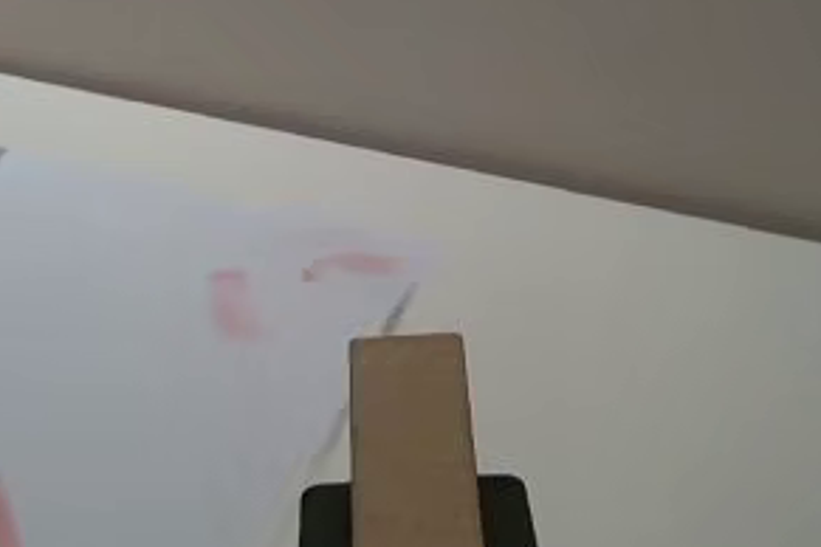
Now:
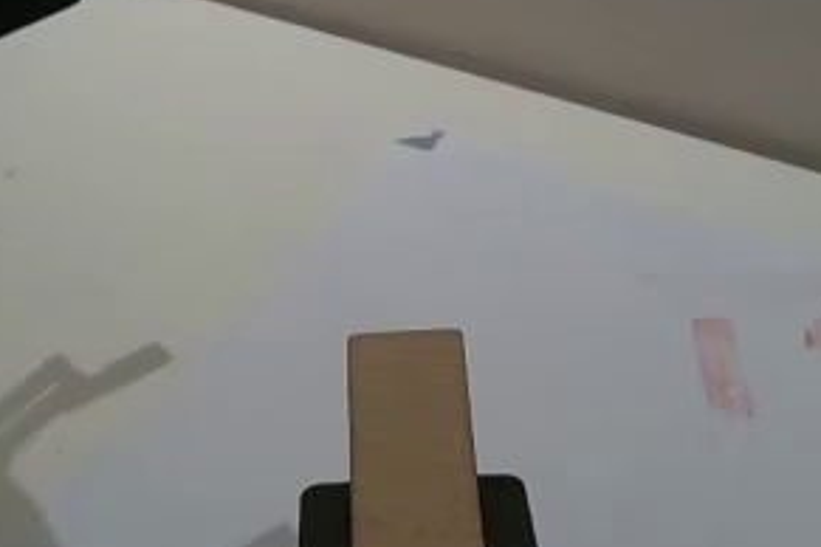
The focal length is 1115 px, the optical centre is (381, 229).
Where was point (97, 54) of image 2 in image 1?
out of view
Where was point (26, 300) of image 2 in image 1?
out of view
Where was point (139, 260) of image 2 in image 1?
out of view
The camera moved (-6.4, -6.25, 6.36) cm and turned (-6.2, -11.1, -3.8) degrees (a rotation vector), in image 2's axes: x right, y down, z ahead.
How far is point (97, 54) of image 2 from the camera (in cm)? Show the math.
Same point in image 1: out of view, so can't triangulate
Depth ≈ 49.9 cm
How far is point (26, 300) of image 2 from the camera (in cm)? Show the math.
Same point in image 1: out of view, so can't triangulate
Depth ≈ 38.6 cm
